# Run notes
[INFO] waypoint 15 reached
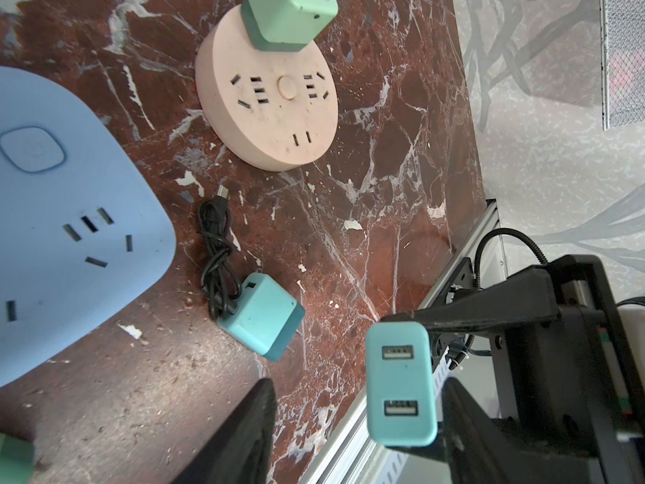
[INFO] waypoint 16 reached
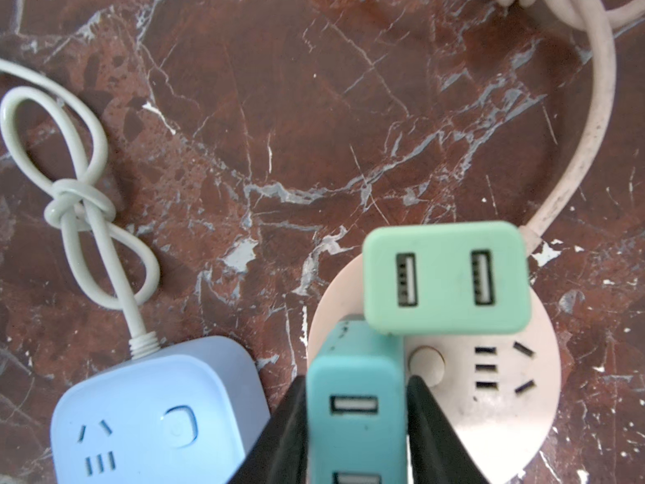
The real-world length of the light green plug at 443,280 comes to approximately 40 millimetres.
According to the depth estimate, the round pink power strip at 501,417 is 109 millimetres from the camera.
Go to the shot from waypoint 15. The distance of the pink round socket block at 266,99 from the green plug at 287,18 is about 47 millimetres.
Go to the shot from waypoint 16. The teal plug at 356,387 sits 71 millimetres from the camera.
